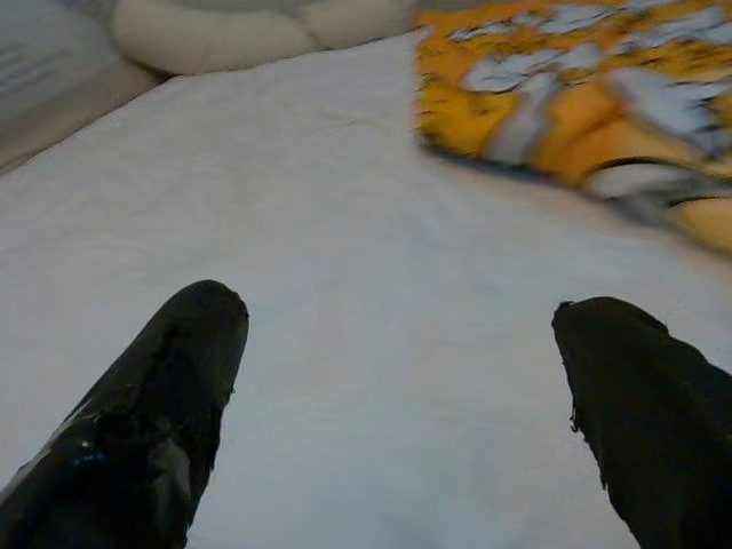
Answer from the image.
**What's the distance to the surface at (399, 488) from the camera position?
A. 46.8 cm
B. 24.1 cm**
B

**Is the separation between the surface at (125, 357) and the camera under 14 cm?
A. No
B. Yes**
B

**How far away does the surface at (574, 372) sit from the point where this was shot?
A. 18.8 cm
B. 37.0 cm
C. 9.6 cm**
C

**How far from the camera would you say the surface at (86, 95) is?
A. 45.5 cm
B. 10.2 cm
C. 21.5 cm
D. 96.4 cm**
D

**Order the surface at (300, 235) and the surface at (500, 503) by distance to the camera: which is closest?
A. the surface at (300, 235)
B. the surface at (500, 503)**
B

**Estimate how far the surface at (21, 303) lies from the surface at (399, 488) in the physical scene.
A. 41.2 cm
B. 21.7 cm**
A

